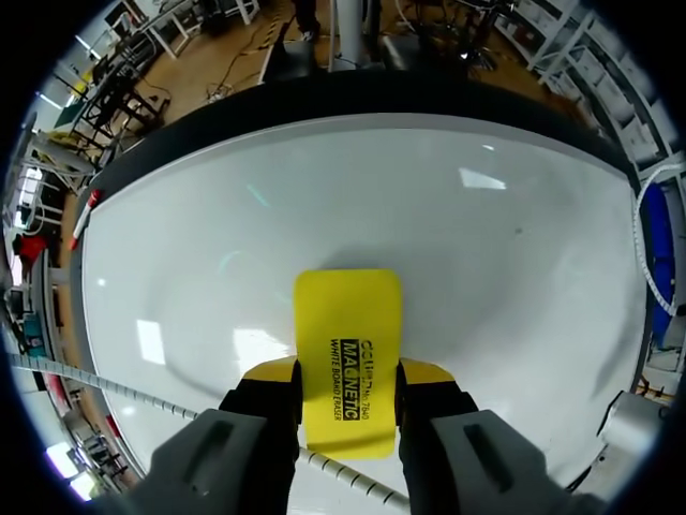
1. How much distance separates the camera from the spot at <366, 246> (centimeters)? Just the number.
12.9
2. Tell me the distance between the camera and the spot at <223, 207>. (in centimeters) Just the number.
13.5
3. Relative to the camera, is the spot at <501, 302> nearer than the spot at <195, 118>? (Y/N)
Y
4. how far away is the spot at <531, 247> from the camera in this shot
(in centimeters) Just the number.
12.3
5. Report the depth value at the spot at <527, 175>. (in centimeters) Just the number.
12.7
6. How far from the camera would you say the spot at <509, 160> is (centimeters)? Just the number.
12.8
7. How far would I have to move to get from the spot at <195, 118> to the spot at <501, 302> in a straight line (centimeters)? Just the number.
29.8
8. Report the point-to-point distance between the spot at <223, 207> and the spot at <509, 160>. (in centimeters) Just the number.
21.4
